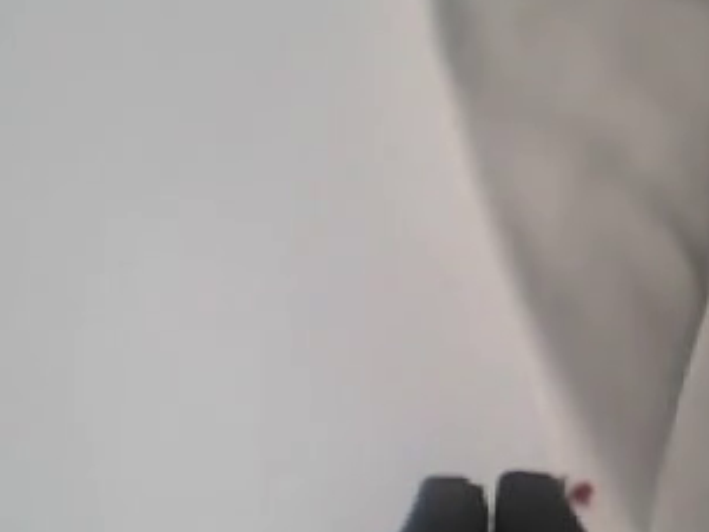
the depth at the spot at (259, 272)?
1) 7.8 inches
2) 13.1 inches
2
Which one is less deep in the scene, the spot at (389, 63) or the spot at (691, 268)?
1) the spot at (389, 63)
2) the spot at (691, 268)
2
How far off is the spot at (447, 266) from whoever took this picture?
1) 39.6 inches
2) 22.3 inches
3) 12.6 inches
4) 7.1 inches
3
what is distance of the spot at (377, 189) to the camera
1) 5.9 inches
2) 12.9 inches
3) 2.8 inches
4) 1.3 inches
2
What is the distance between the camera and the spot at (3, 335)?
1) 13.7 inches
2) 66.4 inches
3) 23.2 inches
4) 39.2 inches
1
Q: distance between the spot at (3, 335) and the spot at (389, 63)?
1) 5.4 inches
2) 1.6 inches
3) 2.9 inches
1
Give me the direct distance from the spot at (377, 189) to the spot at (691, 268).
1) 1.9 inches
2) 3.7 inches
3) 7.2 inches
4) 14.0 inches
2
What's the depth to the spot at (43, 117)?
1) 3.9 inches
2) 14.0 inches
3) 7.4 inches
2
